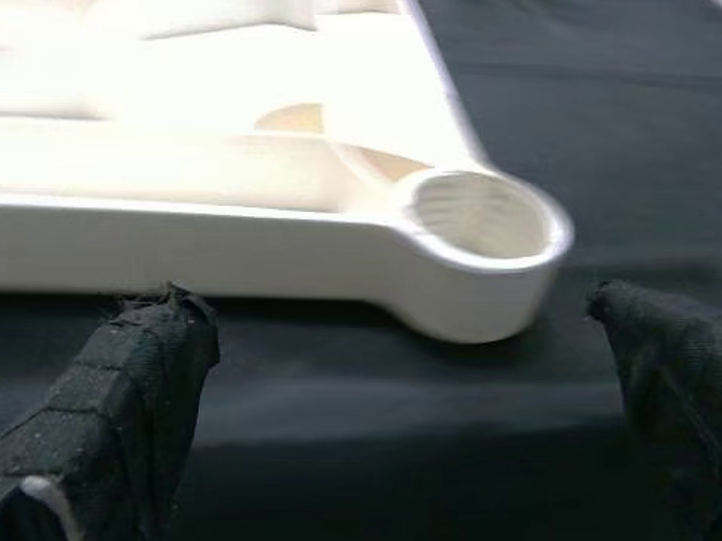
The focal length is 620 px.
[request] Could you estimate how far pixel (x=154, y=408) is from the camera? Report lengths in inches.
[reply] 2.9 in
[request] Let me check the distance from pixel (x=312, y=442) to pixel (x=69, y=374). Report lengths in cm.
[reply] 9.5 cm
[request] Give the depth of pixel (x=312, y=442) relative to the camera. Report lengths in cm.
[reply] 15.8 cm
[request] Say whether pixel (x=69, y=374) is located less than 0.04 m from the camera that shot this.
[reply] no
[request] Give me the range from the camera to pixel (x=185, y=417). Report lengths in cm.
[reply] 8.7 cm
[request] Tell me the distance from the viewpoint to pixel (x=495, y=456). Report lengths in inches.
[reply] 6.5 in
